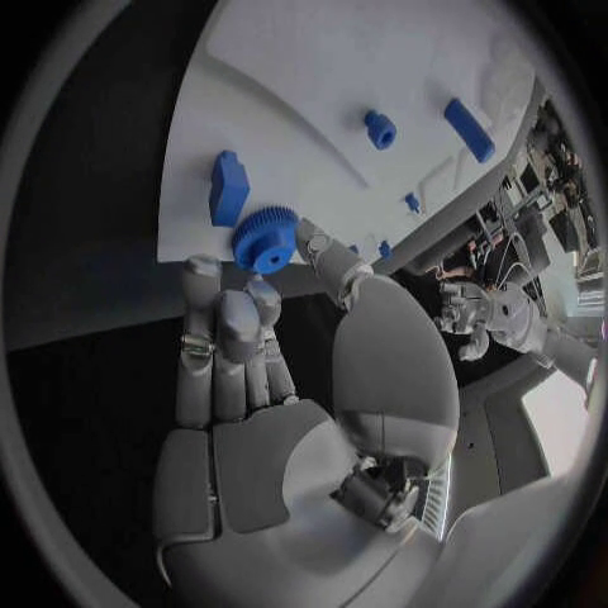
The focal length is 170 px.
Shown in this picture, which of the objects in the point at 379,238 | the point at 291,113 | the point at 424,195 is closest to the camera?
the point at 291,113

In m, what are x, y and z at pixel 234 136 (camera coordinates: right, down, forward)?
(-0.031, -0.064, 0.064)

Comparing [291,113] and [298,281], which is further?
[298,281]

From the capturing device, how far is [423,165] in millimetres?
123

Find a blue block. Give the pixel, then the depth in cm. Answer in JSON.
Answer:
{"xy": [228, 189], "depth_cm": 6.1}

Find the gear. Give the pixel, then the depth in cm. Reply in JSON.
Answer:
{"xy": [262, 240], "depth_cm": 12.0}

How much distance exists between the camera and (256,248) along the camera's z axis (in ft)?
0.400

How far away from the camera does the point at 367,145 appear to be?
82mm

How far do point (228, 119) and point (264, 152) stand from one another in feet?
0.084

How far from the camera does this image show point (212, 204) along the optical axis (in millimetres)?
72

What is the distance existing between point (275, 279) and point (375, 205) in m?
0.149

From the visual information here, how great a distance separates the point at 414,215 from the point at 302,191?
0.230 metres

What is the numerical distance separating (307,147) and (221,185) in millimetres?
55

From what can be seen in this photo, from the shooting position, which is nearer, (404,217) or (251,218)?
(251,218)

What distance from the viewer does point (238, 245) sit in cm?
11.6

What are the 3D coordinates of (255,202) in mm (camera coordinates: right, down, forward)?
(-30, -55, 106)

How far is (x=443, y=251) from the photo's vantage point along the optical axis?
104.5 centimetres

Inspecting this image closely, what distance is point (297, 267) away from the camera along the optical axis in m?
0.236

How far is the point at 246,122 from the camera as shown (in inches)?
2.37
